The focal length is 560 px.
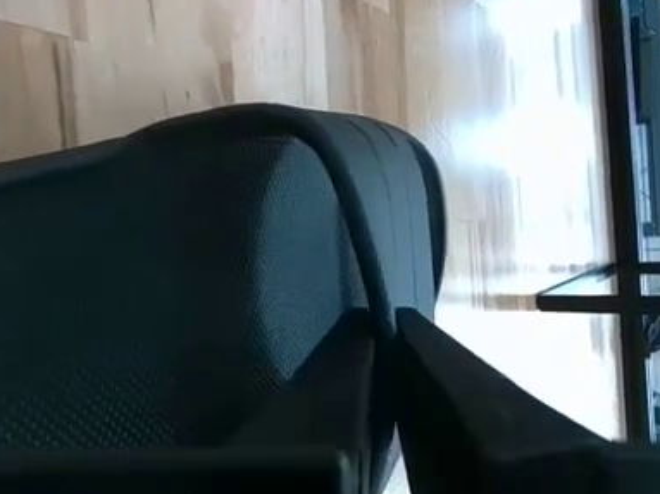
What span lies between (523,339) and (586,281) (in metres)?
0.146

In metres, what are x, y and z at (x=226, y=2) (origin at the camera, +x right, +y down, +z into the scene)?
(-0.030, -0.072, 0.162)

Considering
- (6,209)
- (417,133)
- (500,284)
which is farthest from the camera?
(500,284)

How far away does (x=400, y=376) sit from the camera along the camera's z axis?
0.292ft

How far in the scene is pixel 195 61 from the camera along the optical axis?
15.2cm

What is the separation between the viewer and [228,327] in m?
0.124

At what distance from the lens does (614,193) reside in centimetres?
51.5

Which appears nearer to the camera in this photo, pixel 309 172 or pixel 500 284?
pixel 309 172

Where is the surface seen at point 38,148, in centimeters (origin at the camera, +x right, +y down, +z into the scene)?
(-6.3, -2.1, 12.0)

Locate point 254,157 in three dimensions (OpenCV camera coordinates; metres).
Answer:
(-0.017, -0.021, 0.128)

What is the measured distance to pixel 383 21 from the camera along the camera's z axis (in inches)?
8.91

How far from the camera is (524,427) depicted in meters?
0.063

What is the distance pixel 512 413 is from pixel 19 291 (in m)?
0.092

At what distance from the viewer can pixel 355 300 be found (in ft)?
0.456

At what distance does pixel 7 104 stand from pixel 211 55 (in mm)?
58

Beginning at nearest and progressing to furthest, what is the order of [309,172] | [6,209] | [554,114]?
[6,209] < [309,172] < [554,114]

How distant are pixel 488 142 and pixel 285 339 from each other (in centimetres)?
21.5

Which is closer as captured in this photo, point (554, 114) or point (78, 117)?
point (78, 117)

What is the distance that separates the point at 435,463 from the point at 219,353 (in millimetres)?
62

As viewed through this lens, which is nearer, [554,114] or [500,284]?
[500,284]

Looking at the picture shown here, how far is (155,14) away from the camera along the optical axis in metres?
0.143

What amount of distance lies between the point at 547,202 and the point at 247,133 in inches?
11.78

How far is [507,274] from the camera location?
12.45 inches
